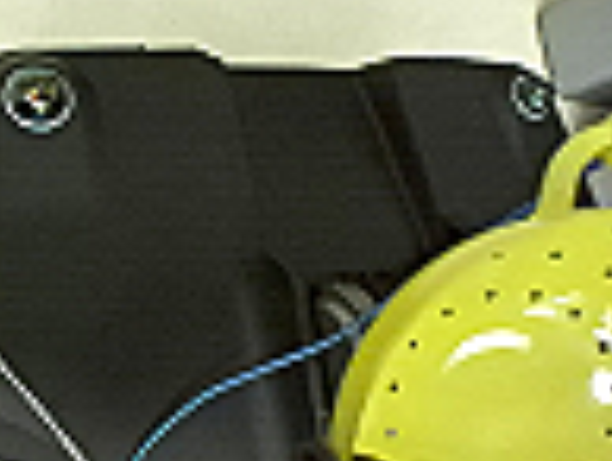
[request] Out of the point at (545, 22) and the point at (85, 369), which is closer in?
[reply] the point at (85, 369)
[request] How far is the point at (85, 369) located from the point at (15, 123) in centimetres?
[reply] 19.7cm
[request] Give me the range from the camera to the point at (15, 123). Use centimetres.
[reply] 41.8cm
